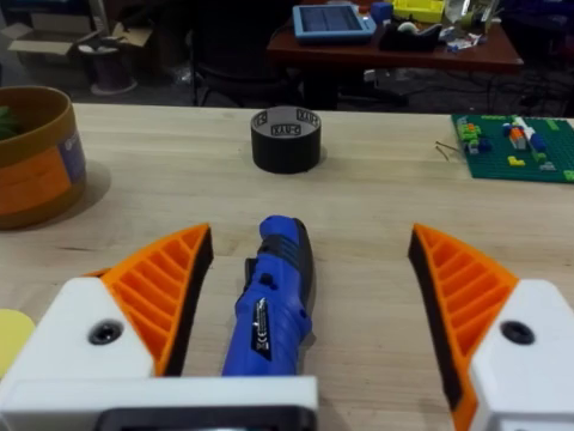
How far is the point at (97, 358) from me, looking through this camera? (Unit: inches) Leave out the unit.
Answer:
4.6
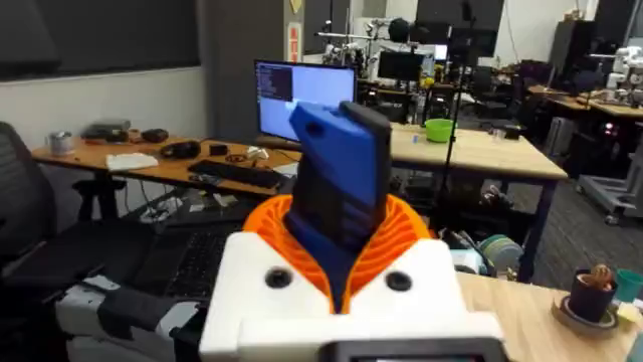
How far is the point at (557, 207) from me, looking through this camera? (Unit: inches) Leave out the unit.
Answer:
138.1
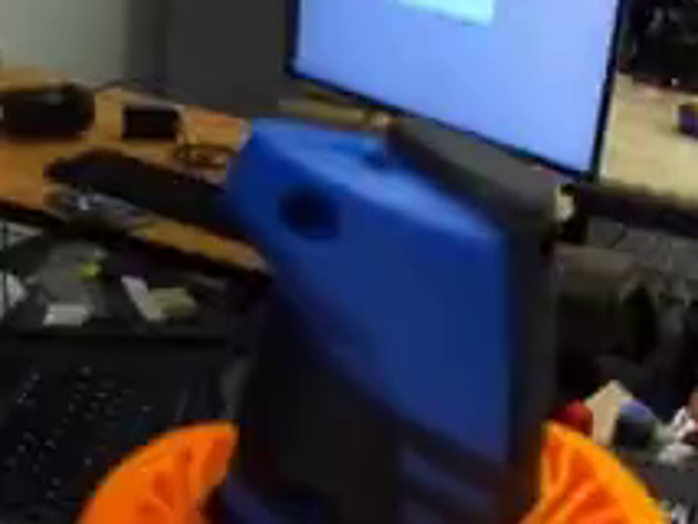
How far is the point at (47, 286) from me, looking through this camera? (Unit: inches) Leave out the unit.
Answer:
120.6
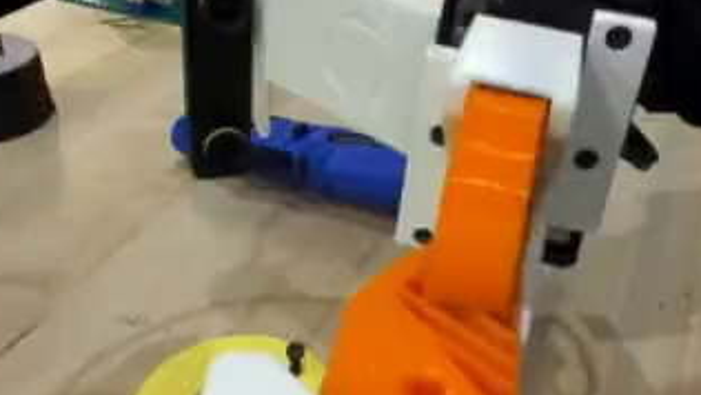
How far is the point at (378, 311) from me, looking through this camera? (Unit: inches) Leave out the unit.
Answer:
6.9
